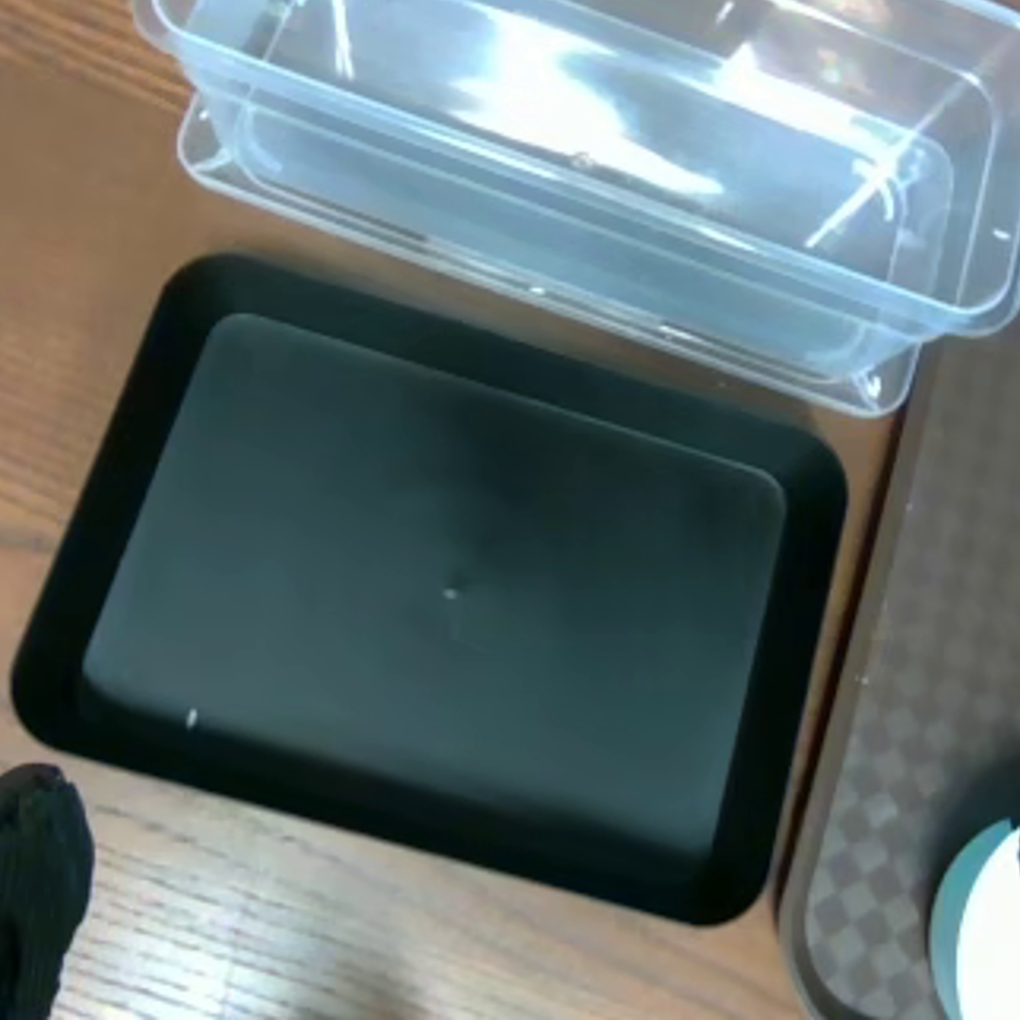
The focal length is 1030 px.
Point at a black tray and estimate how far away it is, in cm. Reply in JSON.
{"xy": [435, 597], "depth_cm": 39.9}
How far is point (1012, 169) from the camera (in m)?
0.38
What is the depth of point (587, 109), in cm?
45.8
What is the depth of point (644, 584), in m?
0.41
